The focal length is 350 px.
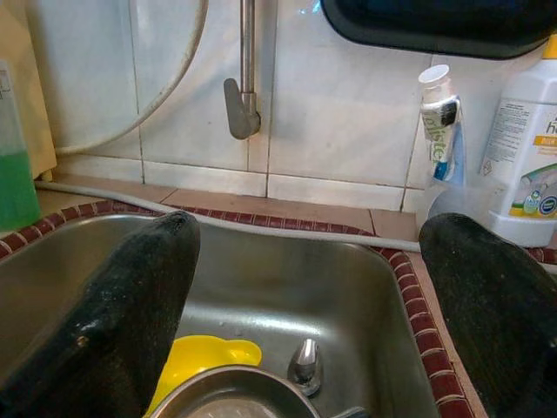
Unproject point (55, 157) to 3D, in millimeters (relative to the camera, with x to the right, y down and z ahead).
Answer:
(-340, -70, 529)

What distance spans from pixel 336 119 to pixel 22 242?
394mm

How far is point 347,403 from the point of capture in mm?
367

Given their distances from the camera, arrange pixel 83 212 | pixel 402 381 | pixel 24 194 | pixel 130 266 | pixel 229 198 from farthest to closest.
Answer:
pixel 229 198 → pixel 83 212 → pixel 24 194 → pixel 402 381 → pixel 130 266

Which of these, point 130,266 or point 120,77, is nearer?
point 130,266

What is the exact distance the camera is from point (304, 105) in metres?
0.464

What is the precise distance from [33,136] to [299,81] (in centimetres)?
36.1

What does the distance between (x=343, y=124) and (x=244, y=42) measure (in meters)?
0.162

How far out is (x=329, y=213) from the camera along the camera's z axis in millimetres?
478

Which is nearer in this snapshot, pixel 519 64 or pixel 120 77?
pixel 519 64

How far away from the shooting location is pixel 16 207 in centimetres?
37.3

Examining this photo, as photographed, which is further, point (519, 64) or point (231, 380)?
point (519, 64)

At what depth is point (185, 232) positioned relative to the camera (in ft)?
0.284

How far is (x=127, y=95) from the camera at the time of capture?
1.605 feet

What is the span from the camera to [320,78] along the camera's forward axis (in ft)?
1.472

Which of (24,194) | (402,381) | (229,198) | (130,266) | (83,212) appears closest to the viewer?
(130,266)

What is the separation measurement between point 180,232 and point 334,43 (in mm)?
415

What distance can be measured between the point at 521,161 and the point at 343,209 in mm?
215

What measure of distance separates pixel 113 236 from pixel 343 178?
0.318 meters

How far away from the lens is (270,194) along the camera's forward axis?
20.22 inches

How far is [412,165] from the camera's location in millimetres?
471

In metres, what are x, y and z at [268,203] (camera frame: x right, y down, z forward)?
(-0.013, 0.000, 0.497)

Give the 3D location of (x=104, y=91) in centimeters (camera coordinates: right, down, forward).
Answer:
(-24.6, -15.8, 49.1)
